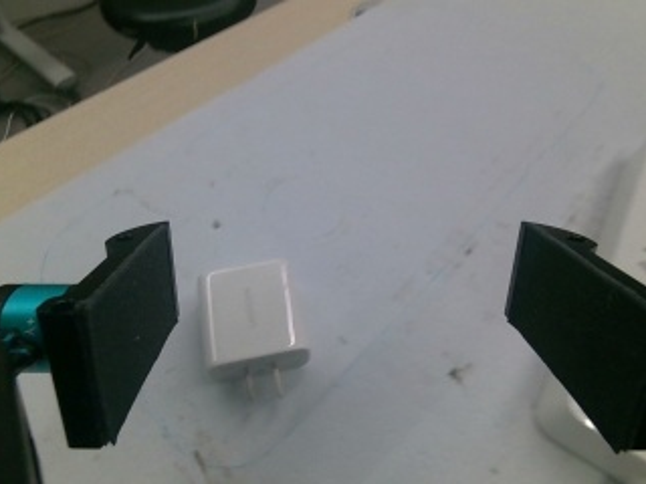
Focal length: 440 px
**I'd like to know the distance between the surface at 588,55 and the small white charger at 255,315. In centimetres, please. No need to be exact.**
About 37 centimetres, straight-line.

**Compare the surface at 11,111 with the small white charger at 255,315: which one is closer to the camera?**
The small white charger at 255,315 is nearer the lens.

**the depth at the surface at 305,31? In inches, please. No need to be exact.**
The surface at 305,31 sits about 16 inches away.

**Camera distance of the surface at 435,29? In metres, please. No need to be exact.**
Maybe 0.39 metres.

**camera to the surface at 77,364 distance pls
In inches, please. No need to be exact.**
About 3 inches.

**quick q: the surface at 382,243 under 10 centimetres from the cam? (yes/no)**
No.

